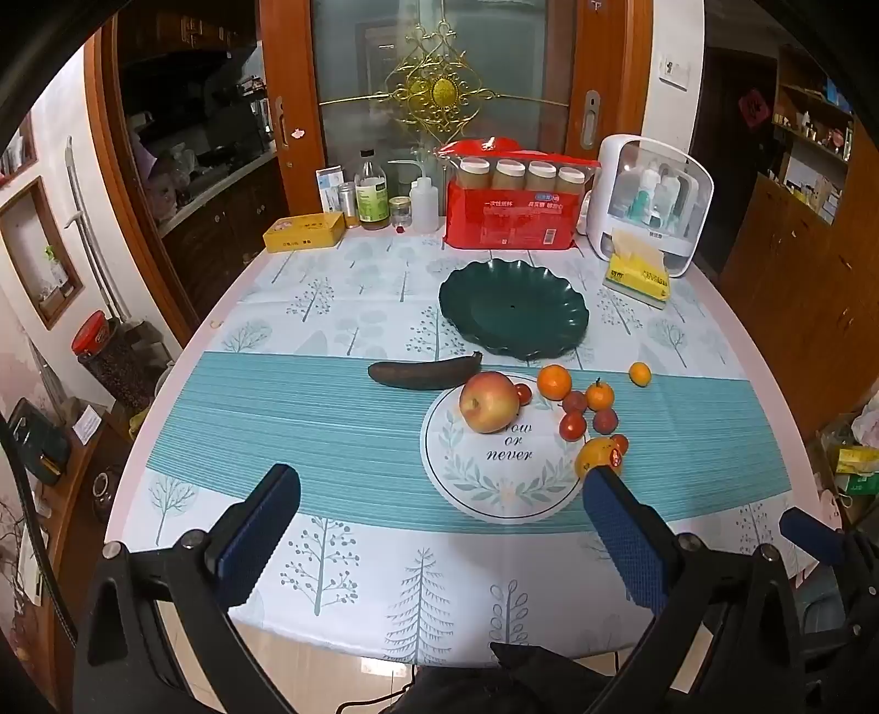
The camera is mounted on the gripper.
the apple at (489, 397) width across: 6.6 cm.
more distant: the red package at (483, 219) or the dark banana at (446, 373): The red package.
